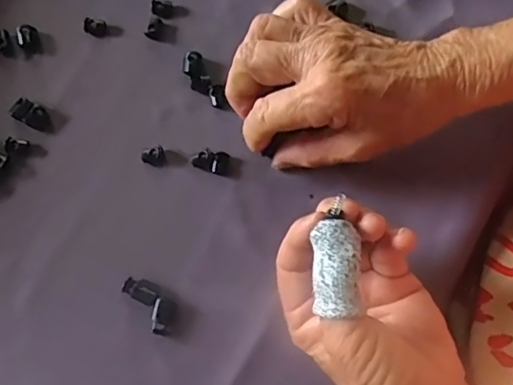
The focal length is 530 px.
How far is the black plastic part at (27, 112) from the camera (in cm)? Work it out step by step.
Opposite edges: (12, 105), (51, 125)
True size: about 2.8 cm
Size in pixels = sqrt((51 - 12)^2 + (125 - 105)^2) = 44 px
Depth = focal length * true size / size in pixels = 530 * 2.8 / 44 = 33.7 cm
